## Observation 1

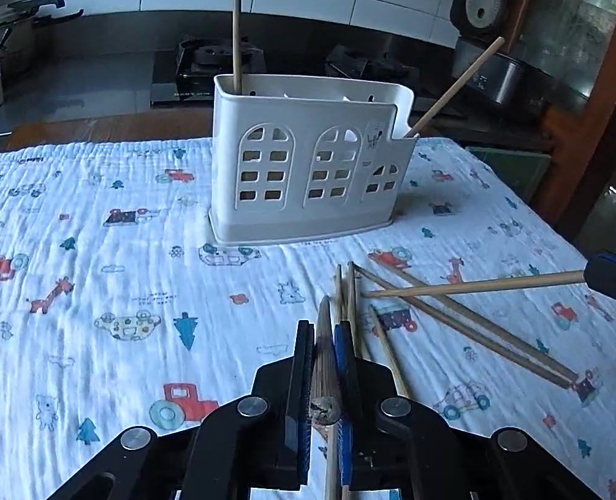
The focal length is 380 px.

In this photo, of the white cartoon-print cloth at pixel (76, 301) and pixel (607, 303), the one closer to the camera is the white cartoon-print cloth at pixel (76, 301).
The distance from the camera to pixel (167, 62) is 80.5 cm.
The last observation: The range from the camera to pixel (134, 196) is 37.7 cm.
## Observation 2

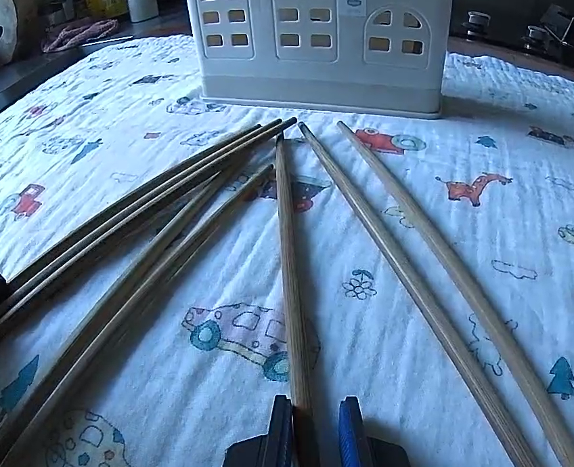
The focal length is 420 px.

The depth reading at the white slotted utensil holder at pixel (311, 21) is 26.0 cm.
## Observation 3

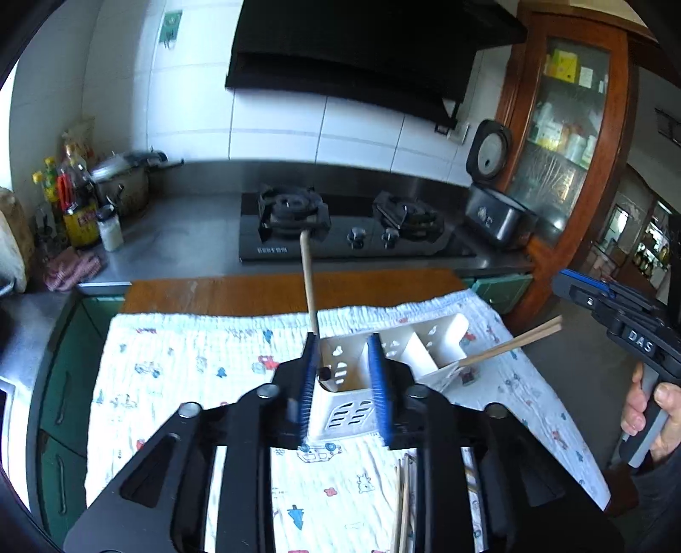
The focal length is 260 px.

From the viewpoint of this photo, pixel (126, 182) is 54.7 cm away.
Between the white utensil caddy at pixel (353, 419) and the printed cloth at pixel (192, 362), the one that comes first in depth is the white utensil caddy.
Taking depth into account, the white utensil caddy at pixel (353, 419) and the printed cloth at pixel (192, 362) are 24.6 cm apart.
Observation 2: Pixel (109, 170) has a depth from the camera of 25.4 cm.
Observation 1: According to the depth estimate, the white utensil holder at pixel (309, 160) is 31.0 cm from the camera.
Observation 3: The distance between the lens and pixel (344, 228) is 78.4 cm.
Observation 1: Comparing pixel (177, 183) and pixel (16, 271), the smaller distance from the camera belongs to pixel (16, 271).
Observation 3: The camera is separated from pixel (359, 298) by 52.1 cm.
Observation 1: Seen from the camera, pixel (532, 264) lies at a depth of 39.9 cm.
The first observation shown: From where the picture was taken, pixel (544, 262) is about 40.8 cm away.
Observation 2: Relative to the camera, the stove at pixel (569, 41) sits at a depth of 60.9 cm.
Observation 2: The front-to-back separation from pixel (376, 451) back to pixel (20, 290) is 8.5 cm.
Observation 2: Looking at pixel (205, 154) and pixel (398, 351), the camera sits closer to pixel (398, 351).
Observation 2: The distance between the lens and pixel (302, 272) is 16.9 cm.
